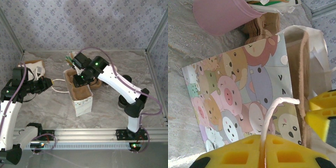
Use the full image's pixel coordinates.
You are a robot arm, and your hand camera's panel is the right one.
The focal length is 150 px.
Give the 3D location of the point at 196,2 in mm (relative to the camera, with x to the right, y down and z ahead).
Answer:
(-129, -189, 353)

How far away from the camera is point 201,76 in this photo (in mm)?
272

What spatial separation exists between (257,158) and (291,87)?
0.319 ft

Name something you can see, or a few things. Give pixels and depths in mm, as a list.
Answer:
- paper bag (232, 101): 220 mm

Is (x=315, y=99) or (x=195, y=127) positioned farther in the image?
(x=195, y=127)

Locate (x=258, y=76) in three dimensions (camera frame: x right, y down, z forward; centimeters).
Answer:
(0.8, -0.8, 16.8)

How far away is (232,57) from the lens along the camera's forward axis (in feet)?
0.628

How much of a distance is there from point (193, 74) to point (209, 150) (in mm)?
180

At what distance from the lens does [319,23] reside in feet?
2.895

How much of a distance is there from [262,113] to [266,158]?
4.70 inches

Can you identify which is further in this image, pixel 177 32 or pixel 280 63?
pixel 177 32

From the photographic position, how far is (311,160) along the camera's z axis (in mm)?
58

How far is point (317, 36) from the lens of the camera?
0.210 metres

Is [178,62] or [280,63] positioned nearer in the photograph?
[280,63]

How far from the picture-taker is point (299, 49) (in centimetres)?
14.6

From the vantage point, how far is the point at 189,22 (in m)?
0.354

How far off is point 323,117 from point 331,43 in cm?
79.3

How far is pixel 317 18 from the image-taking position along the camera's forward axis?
2.933 feet
